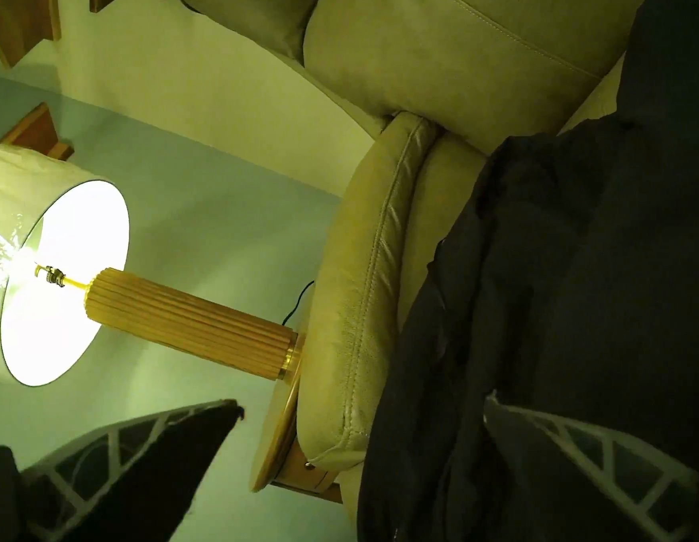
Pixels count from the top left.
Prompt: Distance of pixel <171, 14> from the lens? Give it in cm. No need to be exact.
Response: 110 centimeters

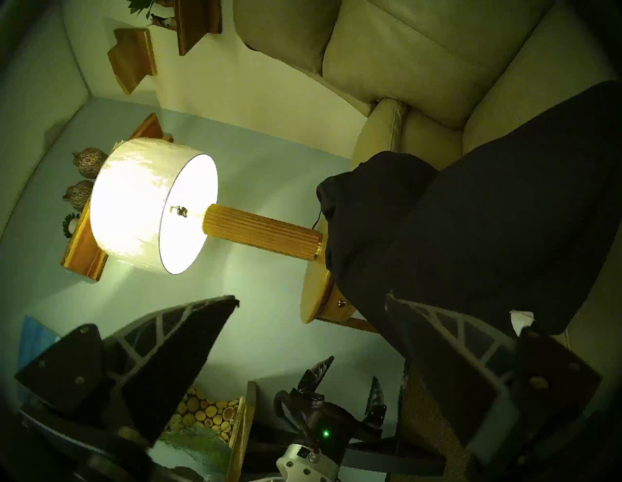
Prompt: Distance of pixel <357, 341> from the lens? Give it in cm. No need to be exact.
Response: 114 centimeters

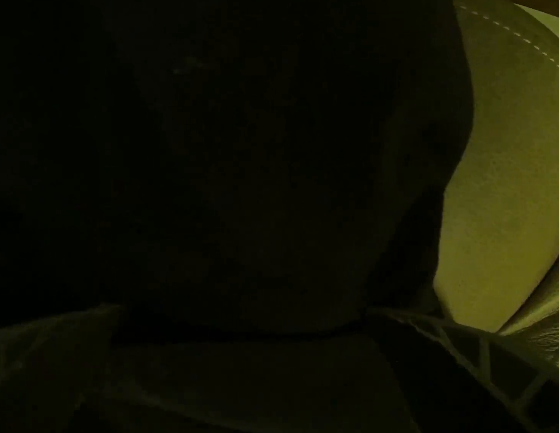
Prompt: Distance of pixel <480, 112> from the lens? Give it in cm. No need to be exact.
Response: 14 centimeters

